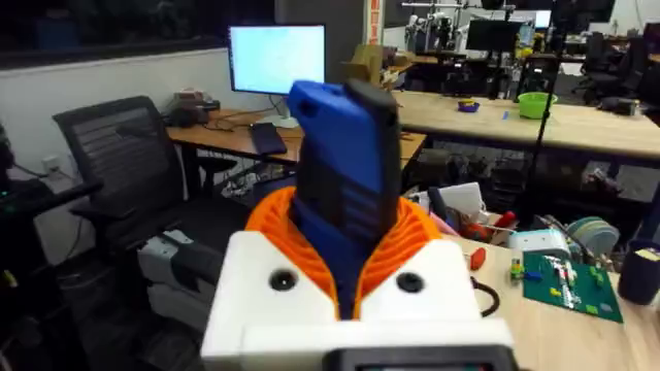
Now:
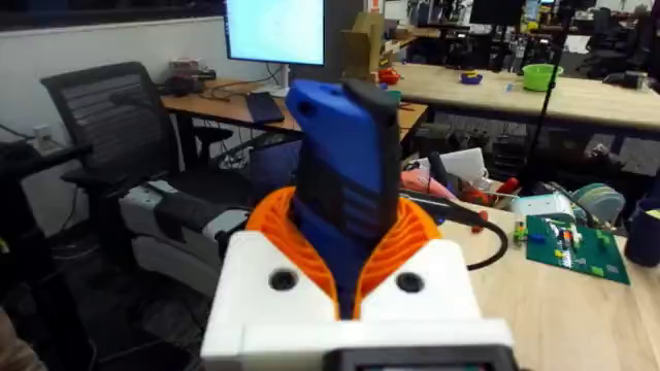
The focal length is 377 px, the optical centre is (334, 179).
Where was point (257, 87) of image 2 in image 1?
[260, 117]
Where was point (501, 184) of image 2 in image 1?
[499, 217]
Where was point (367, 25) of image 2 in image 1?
[367, 57]
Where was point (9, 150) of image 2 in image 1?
[23, 189]
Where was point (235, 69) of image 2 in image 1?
[239, 101]
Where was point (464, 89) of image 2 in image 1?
[462, 117]
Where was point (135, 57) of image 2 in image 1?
[143, 91]
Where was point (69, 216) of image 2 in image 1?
[74, 245]
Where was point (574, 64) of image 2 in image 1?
[570, 86]
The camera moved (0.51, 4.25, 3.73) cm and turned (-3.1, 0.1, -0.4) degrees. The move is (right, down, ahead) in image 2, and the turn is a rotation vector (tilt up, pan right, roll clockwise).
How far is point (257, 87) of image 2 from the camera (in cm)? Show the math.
Same point in image 1: (260, 117)
Lens distortion: small
Corrected for the turn = (260, 117) rotated by (3.1, -0.1, 0.4) degrees = (259, 95)
Disparity in y = 95 - 87 = 8 px, too small to triangulate
Depth: about 214.1 cm
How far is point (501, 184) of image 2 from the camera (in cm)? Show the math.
Same point in image 1: (499, 217)
Lens distortion: small
Corrected for the turn = (499, 217) rotated by (3.1, -0.1, 0.4) degrees = (497, 198)
Disparity in y = 198 - 184 = 14 px
Pixels from centre = 198 - 179 = 19 px
Depth = (focal length * move down - pixels from centre * move ahead) / disparity = (377 * 4.25 - 19 * 3.73) / 14 = (1602.25 - 70.87) / 14 = 1531.38 / 14 = 109.4 cm
